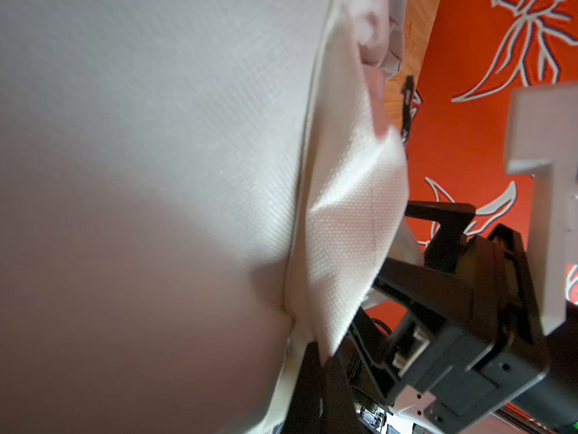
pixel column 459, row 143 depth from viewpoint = 0.50 meters.
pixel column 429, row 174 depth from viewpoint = 0.55 meters.
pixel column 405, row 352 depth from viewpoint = 0.12 meters.
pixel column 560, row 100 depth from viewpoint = 0.07 meters.
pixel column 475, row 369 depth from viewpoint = 0.09 meters.
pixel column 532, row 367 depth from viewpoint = 0.08 meters.
